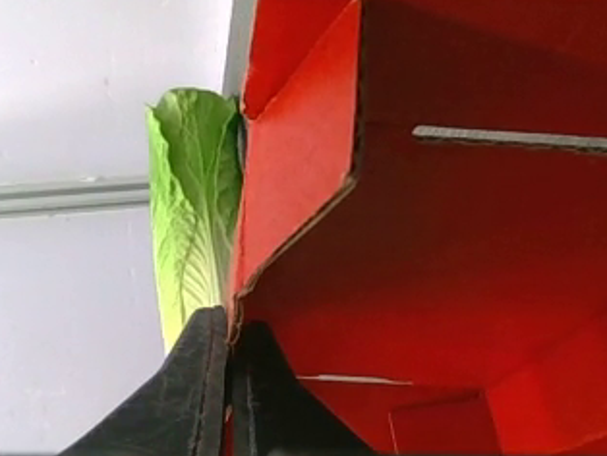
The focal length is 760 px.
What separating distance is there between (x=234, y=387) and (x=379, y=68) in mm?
48

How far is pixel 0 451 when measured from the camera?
792mm

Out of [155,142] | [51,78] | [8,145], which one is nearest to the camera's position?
[155,142]

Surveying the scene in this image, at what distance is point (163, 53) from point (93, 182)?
24.6 cm

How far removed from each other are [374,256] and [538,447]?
3.14 inches

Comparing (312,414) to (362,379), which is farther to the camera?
(362,379)

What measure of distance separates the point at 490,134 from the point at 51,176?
0.81 m

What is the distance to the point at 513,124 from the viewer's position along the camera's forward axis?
0.10 m

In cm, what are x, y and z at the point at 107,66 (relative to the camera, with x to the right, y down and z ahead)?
(-18.1, -14.9, 68.9)

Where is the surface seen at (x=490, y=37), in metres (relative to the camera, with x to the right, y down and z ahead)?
(0.021, -0.021, 0.087)

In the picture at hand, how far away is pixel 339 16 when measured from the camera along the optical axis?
8.4 centimetres

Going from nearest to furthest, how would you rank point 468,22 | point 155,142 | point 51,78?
point 468,22 → point 155,142 → point 51,78

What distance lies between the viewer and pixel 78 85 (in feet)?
2.33

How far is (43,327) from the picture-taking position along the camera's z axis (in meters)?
0.84

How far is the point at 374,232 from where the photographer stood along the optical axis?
0.420 feet

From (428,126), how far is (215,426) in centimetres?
4.8

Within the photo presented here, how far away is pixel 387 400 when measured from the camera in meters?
0.20

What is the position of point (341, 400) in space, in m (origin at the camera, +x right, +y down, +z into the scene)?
(0.009, 0.044, 0.195)

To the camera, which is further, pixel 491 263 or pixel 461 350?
pixel 461 350

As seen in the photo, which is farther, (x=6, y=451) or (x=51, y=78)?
(x=6, y=451)

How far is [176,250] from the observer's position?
0.56 metres

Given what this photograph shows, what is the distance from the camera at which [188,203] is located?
56.0cm

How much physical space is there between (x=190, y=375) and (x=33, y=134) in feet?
2.36
